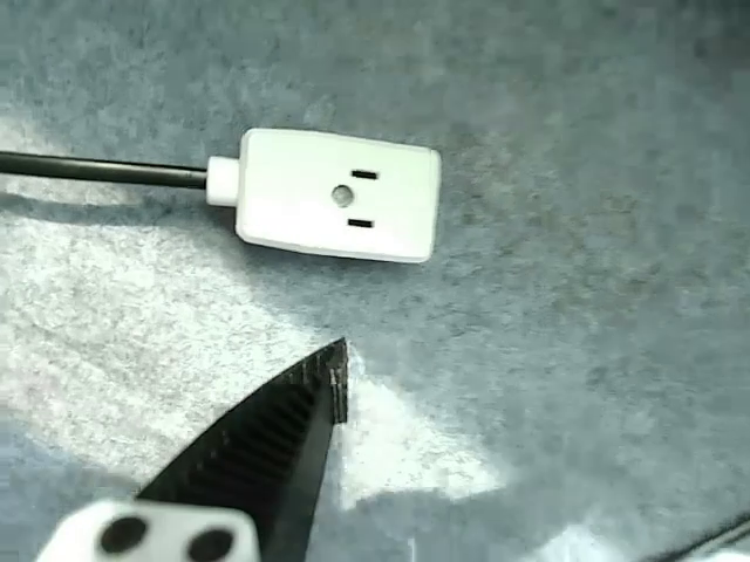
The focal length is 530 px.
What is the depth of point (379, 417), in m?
0.16
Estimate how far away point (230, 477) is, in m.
0.09
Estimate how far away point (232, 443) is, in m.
0.09
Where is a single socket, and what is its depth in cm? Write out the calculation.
Pixel: (338, 211)
Edge pixels: (207, 181), (437, 206)
Apparent size = √((437 - 207)² + (206 - 181)²) = 231 px
Physical size ≈ 5.6 cm
Distance from the camera = focal length · physical size / apparent size = 530 · 5.6 / 231 = 12.8 cm
